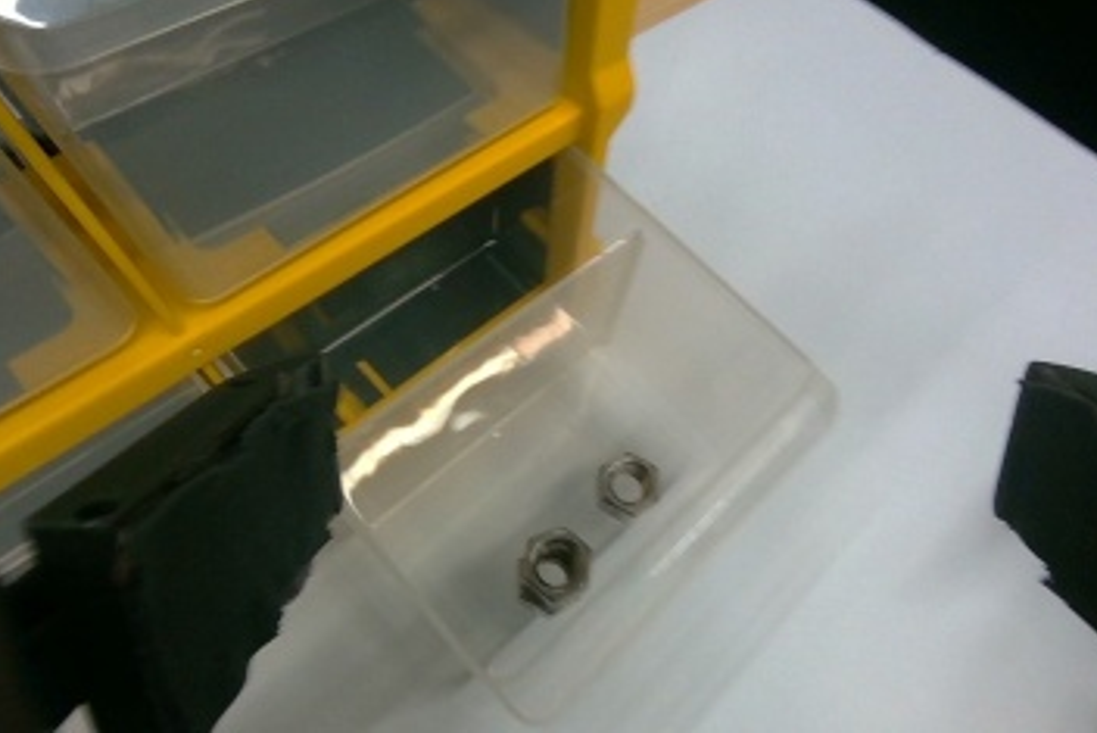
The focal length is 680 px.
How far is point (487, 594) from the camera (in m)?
0.243
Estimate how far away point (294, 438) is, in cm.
7.6
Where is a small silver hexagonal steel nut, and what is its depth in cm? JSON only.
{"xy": [556, 556], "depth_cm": 22.7}
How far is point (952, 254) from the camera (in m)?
0.349
